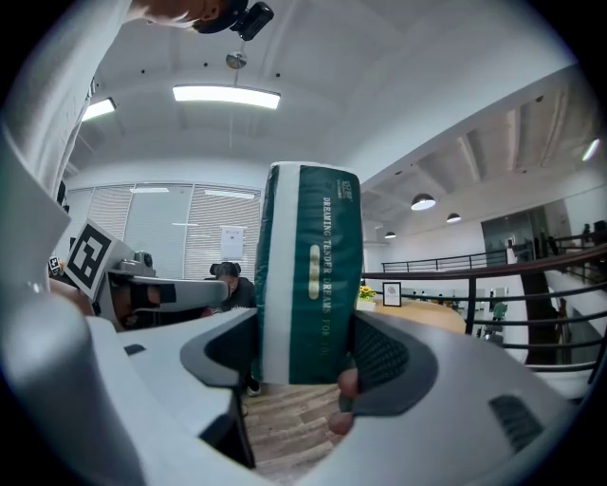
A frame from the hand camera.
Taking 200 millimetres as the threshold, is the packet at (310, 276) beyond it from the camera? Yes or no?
no

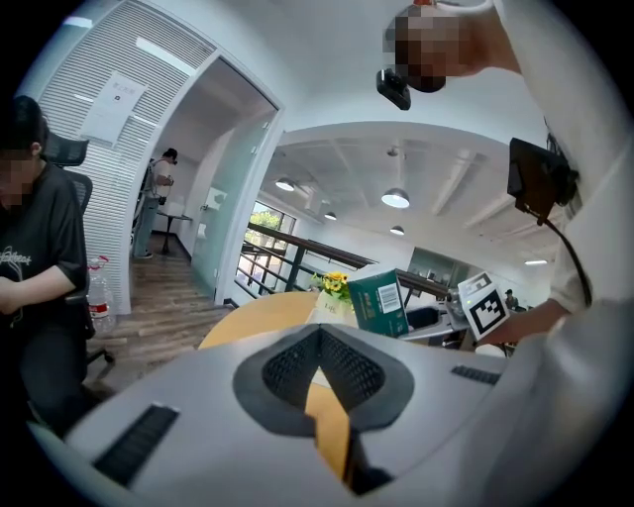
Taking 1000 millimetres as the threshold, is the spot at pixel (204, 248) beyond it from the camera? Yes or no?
yes

